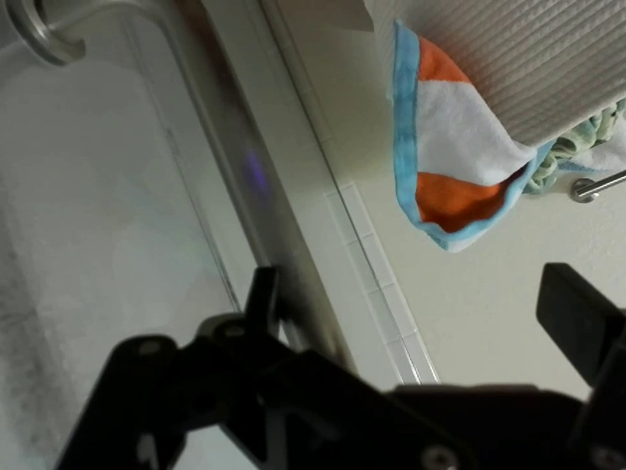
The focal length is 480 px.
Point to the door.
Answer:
(100, 196)

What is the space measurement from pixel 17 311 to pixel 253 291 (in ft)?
0.376

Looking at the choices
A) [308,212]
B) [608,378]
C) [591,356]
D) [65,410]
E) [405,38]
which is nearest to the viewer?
[608,378]

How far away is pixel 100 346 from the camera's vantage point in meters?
0.206

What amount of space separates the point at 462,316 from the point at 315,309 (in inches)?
34.63

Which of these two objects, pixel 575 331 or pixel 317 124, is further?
pixel 317 124

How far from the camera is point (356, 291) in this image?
0.990 metres

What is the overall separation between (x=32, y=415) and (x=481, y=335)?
910 mm

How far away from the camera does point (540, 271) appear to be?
936 mm

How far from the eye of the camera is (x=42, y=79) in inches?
8.17

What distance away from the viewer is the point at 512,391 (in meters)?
0.098

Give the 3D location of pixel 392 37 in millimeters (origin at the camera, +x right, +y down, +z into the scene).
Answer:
(85, -211, 509)

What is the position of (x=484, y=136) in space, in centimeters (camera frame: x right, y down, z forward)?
(15.3, -8.8, 42.3)

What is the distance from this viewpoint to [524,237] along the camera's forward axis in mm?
940

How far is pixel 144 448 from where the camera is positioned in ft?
0.267

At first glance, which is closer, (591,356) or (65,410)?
(591,356)

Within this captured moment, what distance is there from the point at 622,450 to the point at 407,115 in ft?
1.355

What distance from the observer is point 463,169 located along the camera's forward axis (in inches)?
17.61
